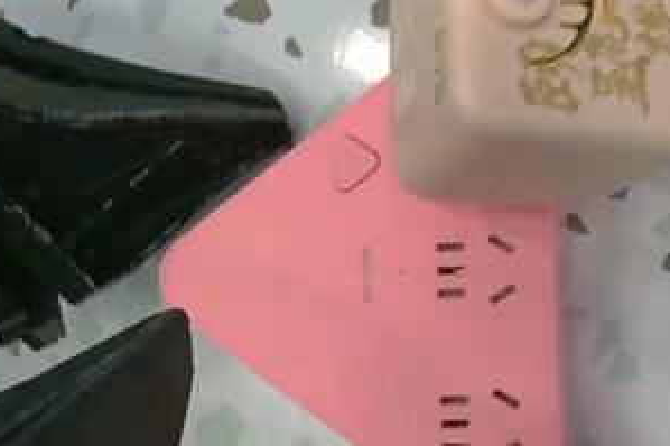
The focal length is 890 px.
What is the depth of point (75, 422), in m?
0.105
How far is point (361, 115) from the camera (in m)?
0.249
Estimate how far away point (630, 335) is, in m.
0.258
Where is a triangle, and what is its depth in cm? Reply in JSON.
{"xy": [397, 312], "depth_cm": 24.4}
